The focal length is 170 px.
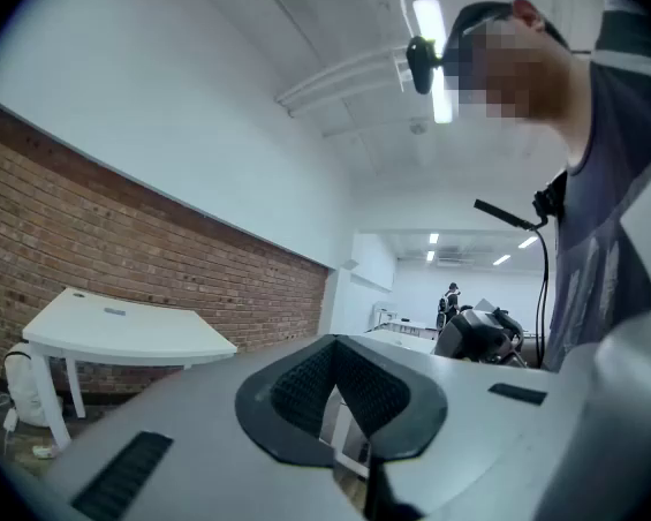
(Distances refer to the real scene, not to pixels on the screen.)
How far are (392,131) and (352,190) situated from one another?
1.155 meters

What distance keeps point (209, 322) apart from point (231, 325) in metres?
0.202

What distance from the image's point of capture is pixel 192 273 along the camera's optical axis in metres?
1.059

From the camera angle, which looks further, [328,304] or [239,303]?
[328,304]

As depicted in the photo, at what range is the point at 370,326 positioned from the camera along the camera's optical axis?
4395mm

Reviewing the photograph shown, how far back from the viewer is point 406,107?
1412 mm

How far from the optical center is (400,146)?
79.48 inches

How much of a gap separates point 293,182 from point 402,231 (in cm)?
163.6

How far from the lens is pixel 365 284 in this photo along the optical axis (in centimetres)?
388.9

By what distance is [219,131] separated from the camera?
96.1cm

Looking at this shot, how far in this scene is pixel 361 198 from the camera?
269.5 cm

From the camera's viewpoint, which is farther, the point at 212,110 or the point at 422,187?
the point at 422,187

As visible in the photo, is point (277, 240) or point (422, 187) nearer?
point (277, 240)

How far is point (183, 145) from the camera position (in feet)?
2.582

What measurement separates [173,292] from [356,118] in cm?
247.2

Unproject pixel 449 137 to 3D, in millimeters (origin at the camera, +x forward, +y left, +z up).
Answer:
(1609, -1559, 1540)

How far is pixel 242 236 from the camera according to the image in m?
1.382

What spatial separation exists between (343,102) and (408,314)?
213.70 inches

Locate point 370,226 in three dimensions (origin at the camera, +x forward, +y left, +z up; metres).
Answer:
(2.512, -0.668, 0.506)

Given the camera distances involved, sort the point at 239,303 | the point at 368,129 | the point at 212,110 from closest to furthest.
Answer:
the point at 212,110
the point at 239,303
the point at 368,129

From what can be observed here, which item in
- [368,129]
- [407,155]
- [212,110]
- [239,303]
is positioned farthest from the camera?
[407,155]

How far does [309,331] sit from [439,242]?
162.81 inches

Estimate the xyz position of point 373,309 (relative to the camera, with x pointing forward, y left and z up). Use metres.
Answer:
(4.545, -1.303, -1.336)
